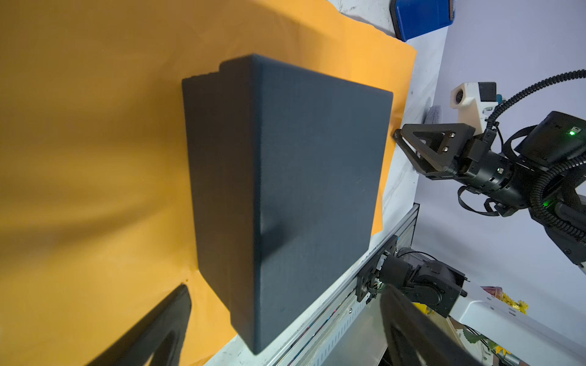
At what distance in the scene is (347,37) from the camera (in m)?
0.225

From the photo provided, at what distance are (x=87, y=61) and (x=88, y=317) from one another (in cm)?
12.5

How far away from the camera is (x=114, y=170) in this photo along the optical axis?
109mm

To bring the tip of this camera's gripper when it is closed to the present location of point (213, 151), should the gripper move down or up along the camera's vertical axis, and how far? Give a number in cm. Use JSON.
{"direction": "up", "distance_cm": 6.5}

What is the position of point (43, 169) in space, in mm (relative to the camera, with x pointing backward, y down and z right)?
(-92, -5, -109)

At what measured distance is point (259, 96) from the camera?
7.7 cm

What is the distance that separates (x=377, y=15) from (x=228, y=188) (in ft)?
0.958

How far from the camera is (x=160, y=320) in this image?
7.4 centimetres

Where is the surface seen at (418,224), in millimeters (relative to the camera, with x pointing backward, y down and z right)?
(-702, 140, 445)

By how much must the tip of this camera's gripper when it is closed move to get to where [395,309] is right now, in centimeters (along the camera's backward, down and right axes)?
(1.3, -0.3, 4.3)

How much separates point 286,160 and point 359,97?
0.221 feet

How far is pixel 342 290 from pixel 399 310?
330 millimetres

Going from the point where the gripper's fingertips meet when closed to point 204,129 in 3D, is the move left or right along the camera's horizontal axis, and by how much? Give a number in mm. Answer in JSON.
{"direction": "left", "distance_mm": 43}

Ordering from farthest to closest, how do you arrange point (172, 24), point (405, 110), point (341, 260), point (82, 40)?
1. point (405, 110)
2. point (341, 260)
3. point (172, 24)
4. point (82, 40)

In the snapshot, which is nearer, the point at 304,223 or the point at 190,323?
the point at 304,223

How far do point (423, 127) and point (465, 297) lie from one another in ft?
0.945

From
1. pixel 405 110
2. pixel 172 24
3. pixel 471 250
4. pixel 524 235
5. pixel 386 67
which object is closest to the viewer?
pixel 172 24

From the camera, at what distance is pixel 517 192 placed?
11.00 inches

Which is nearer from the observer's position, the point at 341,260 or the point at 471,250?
the point at 341,260

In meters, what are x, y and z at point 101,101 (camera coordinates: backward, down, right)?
(-0.100, -0.036, -0.090)

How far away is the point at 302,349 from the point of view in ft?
1.016

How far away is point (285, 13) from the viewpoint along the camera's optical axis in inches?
6.39

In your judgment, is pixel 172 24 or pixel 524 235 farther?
pixel 524 235

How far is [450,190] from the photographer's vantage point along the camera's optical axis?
60.6 centimetres

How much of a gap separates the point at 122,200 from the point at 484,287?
722mm

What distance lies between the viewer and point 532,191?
0.274 meters

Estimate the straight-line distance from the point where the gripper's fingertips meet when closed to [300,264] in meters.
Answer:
0.025
